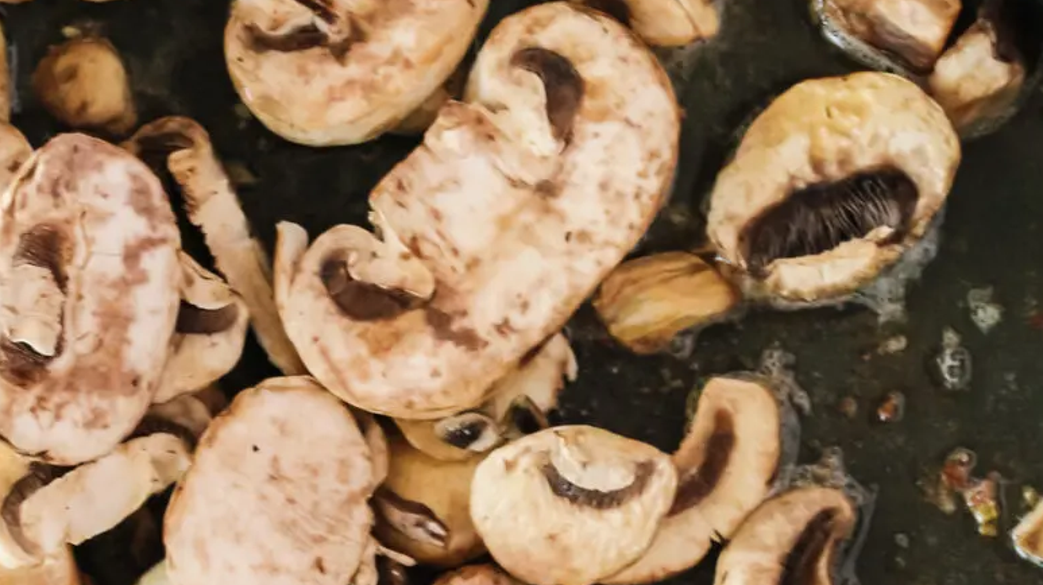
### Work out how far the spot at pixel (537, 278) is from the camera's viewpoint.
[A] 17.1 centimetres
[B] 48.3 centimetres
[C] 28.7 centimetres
[B]

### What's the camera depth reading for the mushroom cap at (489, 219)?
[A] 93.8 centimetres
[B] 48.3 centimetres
[B]

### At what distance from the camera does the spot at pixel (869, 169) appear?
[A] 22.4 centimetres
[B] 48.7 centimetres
[B]

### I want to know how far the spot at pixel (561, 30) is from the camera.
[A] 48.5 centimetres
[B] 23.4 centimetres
[A]

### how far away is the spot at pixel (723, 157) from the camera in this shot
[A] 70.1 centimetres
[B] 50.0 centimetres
[B]

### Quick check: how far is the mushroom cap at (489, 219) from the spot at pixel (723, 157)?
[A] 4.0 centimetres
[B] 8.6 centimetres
[A]

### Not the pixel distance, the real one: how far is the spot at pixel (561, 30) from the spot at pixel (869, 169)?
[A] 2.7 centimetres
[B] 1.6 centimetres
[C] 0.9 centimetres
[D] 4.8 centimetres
[D]

